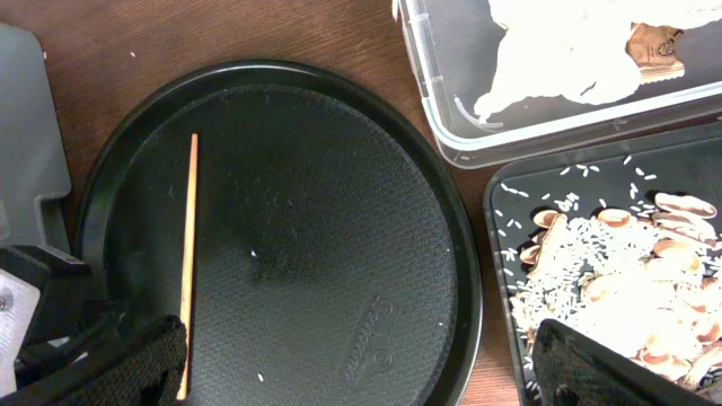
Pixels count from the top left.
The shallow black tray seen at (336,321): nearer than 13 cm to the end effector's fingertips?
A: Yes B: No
B
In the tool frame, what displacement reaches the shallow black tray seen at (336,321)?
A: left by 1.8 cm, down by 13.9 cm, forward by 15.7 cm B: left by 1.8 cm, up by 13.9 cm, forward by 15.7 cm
A
